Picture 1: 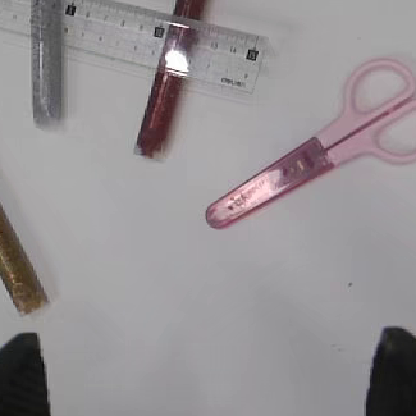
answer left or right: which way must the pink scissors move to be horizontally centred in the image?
Left.
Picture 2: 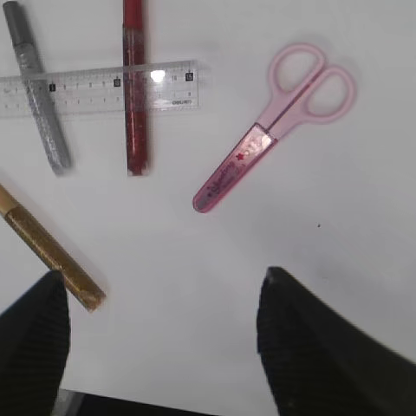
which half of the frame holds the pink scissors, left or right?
Right.
